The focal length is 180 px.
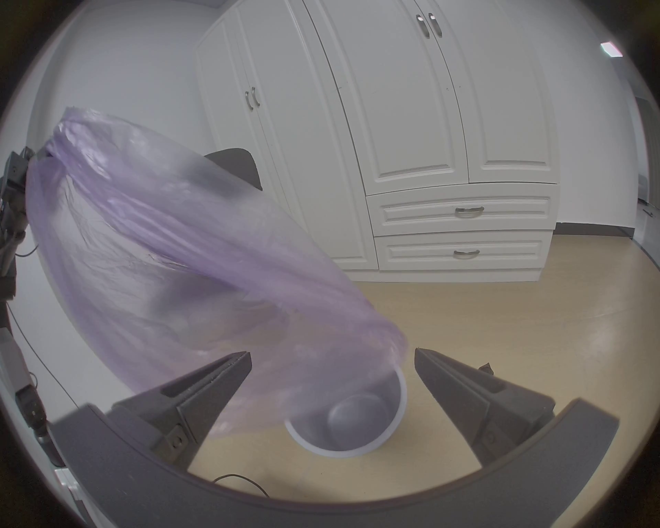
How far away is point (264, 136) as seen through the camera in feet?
2.332

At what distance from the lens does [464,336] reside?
1.648 ft

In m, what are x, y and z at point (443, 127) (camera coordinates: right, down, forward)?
(0.384, -0.463, 0.444)

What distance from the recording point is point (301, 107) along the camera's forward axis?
22.95 inches

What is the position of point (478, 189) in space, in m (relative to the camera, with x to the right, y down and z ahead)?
(0.528, -0.268, 0.492)

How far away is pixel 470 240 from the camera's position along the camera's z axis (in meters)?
0.600

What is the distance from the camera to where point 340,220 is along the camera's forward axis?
0.807 metres

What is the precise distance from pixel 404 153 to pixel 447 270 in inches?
20.68

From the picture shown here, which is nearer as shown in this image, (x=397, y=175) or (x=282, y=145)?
(x=397, y=175)

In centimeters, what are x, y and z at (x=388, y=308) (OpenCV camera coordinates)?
(25.4, 18.9, 74.4)

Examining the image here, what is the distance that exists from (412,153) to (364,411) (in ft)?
2.752

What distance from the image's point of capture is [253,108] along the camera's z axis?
2.104 ft

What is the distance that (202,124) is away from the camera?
0.743 meters

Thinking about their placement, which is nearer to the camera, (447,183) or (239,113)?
(447,183)

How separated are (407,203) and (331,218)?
34.4 cm

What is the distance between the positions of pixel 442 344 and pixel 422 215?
48.1cm

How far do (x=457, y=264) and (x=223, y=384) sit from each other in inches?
34.06

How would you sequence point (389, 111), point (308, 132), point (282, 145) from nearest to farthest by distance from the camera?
point (389, 111)
point (308, 132)
point (282, 145)

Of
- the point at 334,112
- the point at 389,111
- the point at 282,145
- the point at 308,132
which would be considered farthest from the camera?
the point at 282,145

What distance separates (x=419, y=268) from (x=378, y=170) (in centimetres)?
46.4

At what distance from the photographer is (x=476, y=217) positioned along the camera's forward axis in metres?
0.544

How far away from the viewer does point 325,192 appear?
0.762 metres

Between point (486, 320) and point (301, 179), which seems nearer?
point (486, 320)
